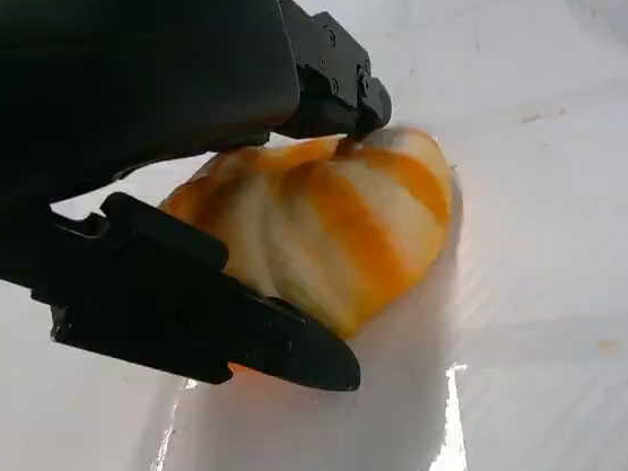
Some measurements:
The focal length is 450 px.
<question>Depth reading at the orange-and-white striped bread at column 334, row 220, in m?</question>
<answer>0.130</answer>
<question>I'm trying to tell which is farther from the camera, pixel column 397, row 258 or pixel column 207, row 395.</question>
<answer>pixel column 207, row 395</answer>
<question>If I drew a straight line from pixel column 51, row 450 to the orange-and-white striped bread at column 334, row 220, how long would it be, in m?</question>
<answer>0.144</answer>
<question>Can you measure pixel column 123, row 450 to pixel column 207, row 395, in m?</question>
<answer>0.035</answer>
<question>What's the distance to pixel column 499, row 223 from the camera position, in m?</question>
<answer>0.149</answer>
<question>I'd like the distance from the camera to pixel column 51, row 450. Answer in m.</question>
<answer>0.168</answer>
